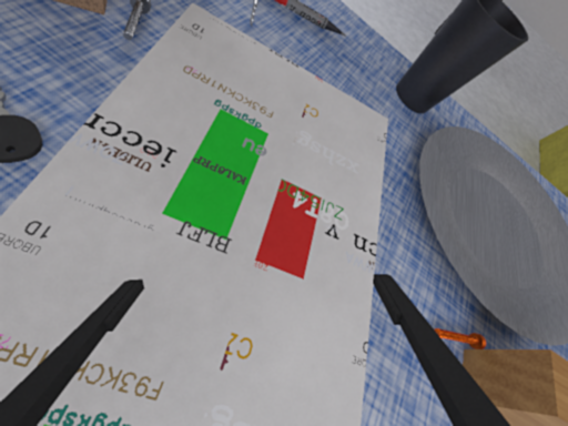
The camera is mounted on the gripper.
### How far back from the lens is the bolt at column 470, row 340 in cm? Number only.
20.9

### How far back from the lens is the key at column 17, row 137 in cm? Number only.
14.7

### How far back from the lens is the cup at column 460, row 52 in cm? Number only.
25.6

### How far back from the lens is the block at column 523, row 384 in cm? Number only.
16.9

### How far back from the lens is the point at column 462, row 203 in cm? Number only.
28.0

### How far back from the lens is the plate at column 498, row 231 in cm? Number only.
28.6

### How far is the point at column 40, row 357 from me, looking through this camera in cm? Number only.
12.0

